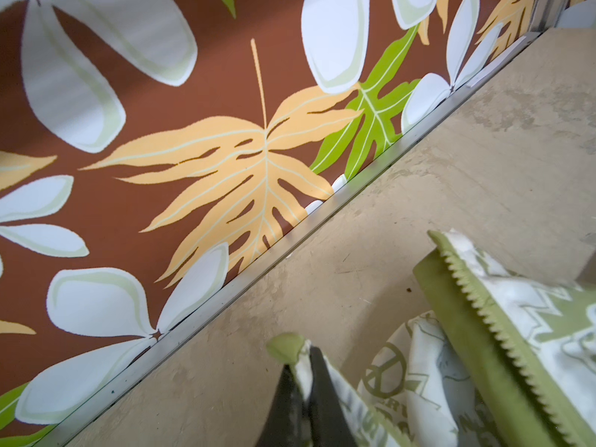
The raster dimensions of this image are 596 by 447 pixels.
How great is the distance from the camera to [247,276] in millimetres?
283

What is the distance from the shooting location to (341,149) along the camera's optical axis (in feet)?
0.984

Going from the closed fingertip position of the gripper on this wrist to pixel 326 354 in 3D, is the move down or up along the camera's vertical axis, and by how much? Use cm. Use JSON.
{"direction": "down", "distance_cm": 4.7}

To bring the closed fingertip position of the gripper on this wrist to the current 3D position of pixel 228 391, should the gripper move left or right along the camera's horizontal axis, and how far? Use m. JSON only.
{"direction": "left", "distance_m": 0.058}

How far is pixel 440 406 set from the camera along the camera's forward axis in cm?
13.2

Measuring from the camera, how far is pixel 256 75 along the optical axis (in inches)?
7.93

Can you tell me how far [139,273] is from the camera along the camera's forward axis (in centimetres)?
22.8

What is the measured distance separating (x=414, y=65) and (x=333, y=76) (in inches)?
5.11

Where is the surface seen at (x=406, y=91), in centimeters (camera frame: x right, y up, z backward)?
(13.9, 15.9, -31.7)

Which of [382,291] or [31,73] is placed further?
[382,291]

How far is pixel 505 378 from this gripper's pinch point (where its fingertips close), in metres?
0.095

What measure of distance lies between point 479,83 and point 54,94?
46.9 centimetres

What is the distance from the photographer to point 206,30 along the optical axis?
169 mm

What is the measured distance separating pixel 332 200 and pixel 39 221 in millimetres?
259

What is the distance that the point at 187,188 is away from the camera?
215 millimetres

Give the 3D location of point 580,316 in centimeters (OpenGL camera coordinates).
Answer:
(13.5, -4.1, -11.7)

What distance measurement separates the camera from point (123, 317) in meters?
0.239

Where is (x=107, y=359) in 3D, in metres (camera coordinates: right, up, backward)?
(-0.187, -0.125, -0.251)

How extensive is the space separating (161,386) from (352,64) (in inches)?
13.14

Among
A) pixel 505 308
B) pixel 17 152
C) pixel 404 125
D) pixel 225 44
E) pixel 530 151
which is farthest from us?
pixel 404 125

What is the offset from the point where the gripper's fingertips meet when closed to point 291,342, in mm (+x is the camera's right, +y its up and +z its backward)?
(-4, 7, -1)

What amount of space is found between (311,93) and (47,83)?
0.186 meters

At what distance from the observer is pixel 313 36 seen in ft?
0.697

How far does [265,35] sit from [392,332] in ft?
0.774

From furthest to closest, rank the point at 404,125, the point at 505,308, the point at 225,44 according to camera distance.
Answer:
the point at 404,125, the point at 225,44, the point at 505,308

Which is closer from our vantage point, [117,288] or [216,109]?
[216,109]
